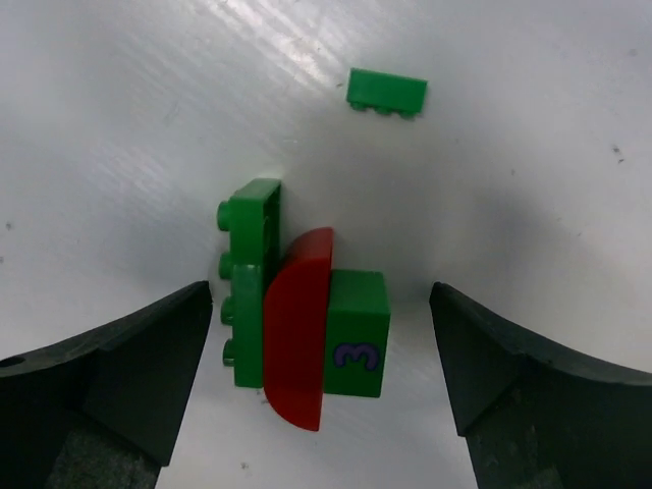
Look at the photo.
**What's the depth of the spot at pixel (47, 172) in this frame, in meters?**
0.141

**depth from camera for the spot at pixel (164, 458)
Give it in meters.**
0.110

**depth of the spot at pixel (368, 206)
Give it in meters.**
0.141

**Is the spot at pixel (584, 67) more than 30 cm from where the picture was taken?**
No.

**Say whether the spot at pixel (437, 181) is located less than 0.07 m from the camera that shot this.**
No.

